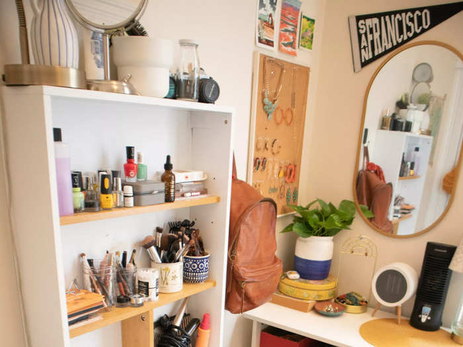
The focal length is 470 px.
Question: The woven round mat — real length? Measure in feet. A rough figure will do. Answer in JSON.
Answer: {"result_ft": 1}

Question: Tell me which is bigger: the hanging necklace at 266,88 or the brown leather backpack at 251,249. Answer in JSON.
Answer: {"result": "brown leather backpack"}

Question: Please tell me whether the hanging necklace at 266,88 or the brown leather backpack at 251,249 is farther from the camera. Answer in JSON.
Answer: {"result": "hanging necklace"}

